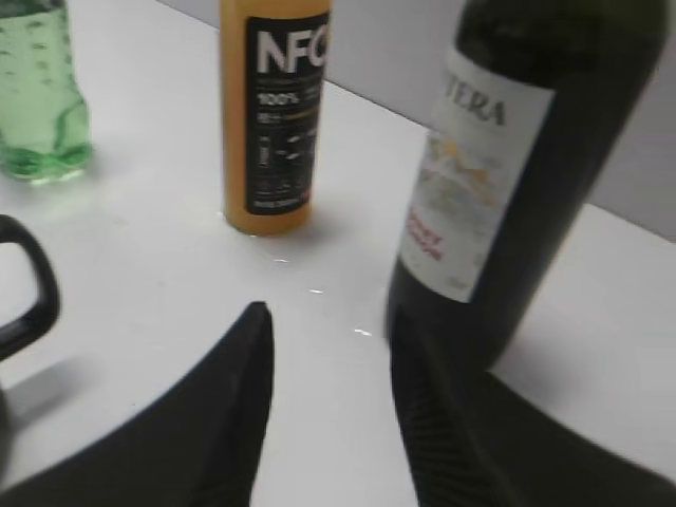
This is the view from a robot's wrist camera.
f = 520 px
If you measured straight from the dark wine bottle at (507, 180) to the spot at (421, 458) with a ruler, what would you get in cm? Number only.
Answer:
9.2
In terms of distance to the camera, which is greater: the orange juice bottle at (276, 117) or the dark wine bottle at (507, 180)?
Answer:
orange juice bottle
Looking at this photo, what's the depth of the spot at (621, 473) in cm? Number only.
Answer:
6.1
